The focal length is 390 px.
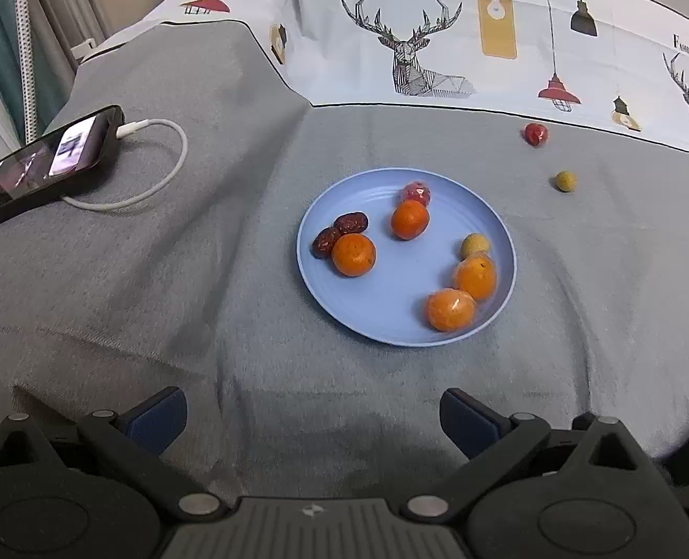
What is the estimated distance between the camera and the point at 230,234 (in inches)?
12.44

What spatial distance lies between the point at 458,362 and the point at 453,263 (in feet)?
0.314

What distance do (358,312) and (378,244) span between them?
0.076 m

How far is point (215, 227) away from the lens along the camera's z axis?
11.50 inches

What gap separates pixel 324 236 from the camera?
34.8 cm

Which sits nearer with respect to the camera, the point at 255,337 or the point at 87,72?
the point at 255,337

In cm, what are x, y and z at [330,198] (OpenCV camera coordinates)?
(-1.4, -8.0, 37.9)

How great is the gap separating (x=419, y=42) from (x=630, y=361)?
1.727ft

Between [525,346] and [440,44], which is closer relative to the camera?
[525,346]

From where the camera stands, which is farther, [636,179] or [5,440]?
[636,179]

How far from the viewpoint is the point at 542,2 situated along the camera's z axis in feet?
1.522

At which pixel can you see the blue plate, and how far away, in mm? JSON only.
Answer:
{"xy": [379, 323], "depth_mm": 322}

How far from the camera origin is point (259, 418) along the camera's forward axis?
278mm

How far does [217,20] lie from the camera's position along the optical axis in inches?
14.63

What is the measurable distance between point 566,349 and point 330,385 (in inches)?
8.35

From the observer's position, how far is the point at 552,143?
468mm

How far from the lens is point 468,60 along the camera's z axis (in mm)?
526

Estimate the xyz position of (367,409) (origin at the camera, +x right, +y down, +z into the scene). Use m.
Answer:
(0.018, 0.097, 0.281)
